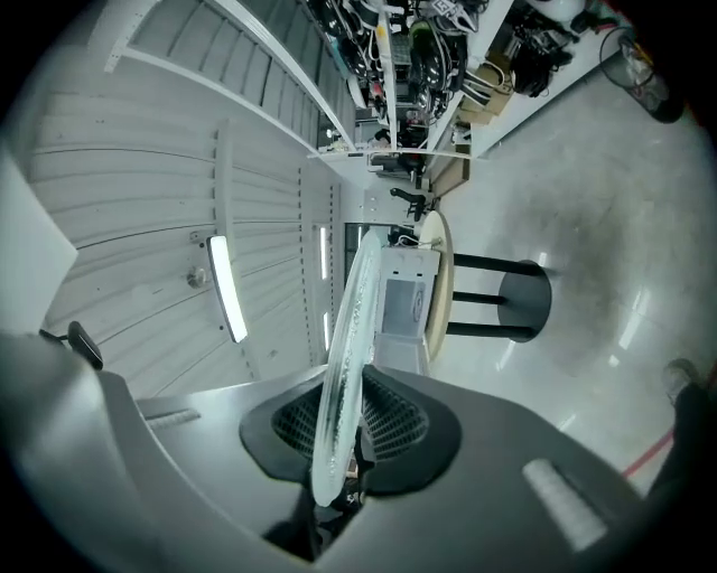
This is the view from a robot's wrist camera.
Check which of the spot at pixel (292, 181) and the spot at pixel (255, 162) is farther from the camera.
=> the spot at pixel (292, 181)
closest to cam between the spot at pixel (236, 237) and the spot at pixel (501, 292)?
=> the spot at pixel (501, 292)
How much is the distance from the spot at pixel (255, 162) to the spot at pixel (393, 282) (m)?
=> approx. 2.88 m
Any idea how far the spot at pixel (236, 237) is from the spot at pixel (501, 292) (m)?
=> approx. 3.21 m
